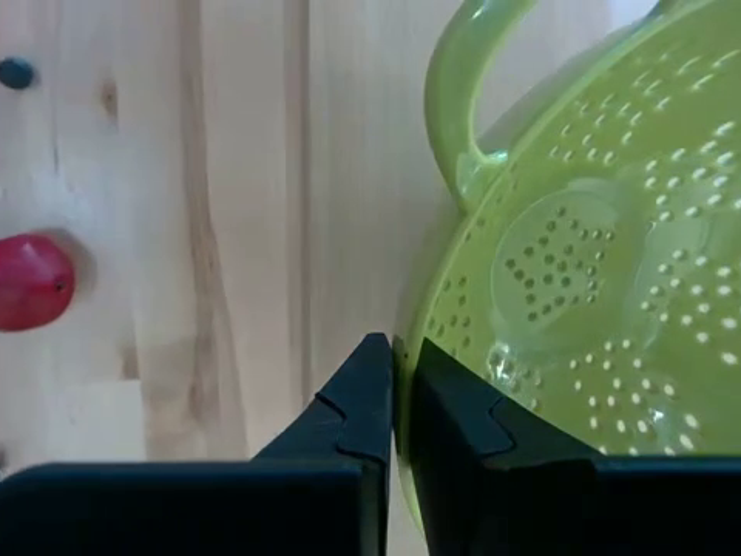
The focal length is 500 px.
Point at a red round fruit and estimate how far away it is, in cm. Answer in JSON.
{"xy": [14, 278], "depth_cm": 22.8}
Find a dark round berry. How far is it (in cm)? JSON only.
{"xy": [14, 71], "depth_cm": 24.3}
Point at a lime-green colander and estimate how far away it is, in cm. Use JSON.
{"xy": [639, 294], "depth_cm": 16.4}
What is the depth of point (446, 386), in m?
0.078
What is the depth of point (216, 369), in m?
0.301
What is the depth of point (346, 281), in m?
0.316
